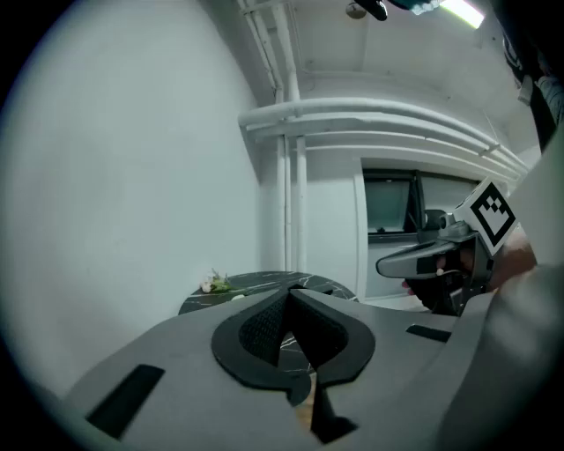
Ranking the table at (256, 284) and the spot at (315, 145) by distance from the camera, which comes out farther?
the spot at (315, 145)
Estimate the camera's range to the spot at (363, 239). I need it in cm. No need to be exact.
~118 cm
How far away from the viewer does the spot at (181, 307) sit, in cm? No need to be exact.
~42 cm
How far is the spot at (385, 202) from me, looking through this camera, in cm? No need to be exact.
~145 cm
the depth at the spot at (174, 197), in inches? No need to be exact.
~20 in
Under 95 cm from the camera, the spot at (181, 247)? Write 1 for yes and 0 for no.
1
